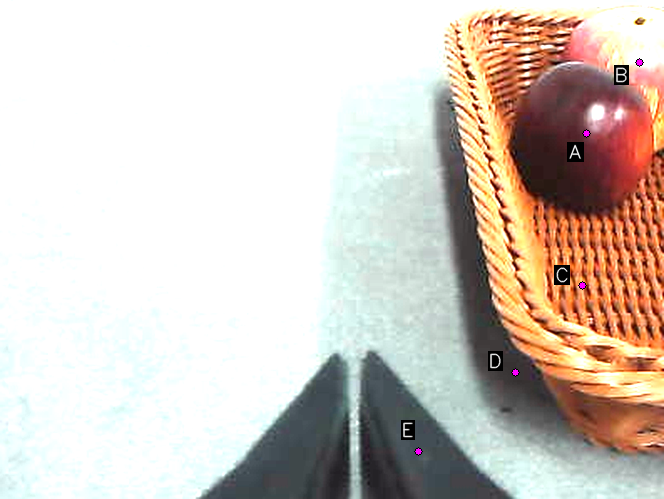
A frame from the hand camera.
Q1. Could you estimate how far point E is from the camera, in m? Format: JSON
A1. {"value_m": 0.091}

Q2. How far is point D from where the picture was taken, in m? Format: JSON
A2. {"value_m": 0.283}

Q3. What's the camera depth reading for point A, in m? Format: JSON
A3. {"value_m": 0.321}

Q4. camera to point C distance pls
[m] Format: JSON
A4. {"value_m": 0.311}

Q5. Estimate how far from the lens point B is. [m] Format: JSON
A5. {"value_m": 0.353}

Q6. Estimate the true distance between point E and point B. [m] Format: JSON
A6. {"value_m": 0.316}

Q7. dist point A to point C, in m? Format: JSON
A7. {"value_m": 0.066}

